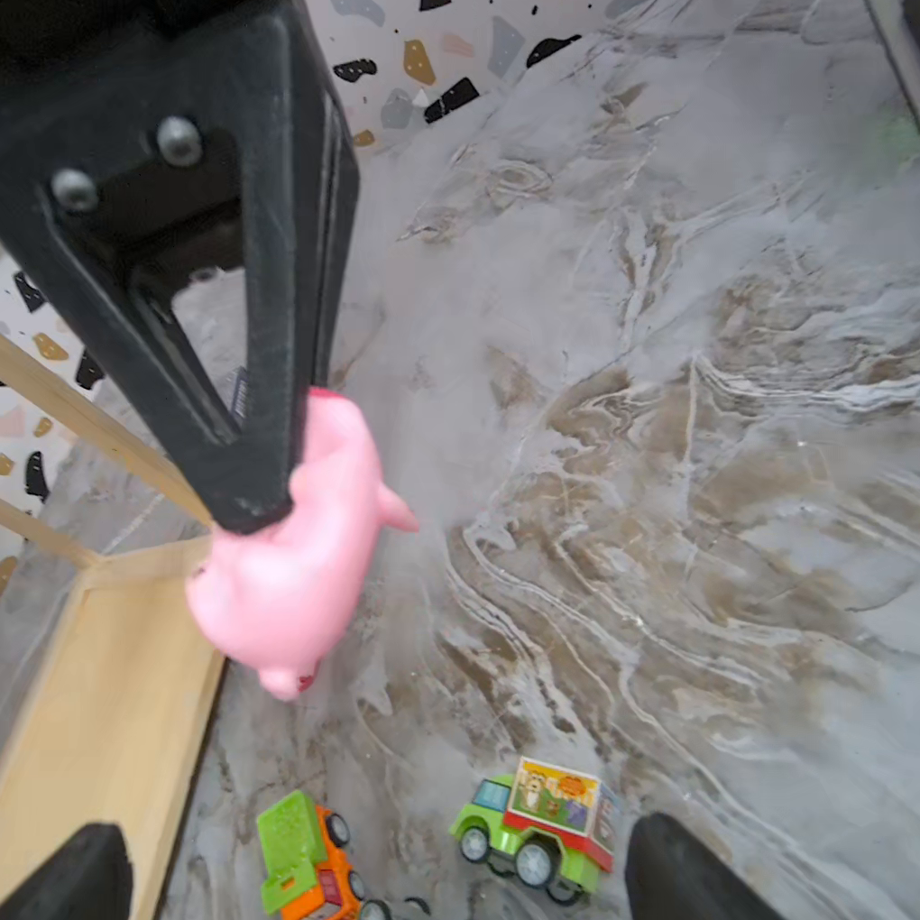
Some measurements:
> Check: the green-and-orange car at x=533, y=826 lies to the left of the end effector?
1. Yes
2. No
2
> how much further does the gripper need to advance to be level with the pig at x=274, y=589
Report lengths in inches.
0.7 in
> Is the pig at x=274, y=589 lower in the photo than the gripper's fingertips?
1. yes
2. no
2
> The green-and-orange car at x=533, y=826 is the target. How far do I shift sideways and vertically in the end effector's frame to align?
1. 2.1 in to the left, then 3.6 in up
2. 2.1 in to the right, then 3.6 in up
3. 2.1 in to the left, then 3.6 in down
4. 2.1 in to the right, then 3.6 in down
4
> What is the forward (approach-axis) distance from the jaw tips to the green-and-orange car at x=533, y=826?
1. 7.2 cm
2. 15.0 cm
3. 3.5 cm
1
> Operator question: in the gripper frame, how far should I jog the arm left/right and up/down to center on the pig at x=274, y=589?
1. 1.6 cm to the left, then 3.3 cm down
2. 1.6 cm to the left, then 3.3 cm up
2
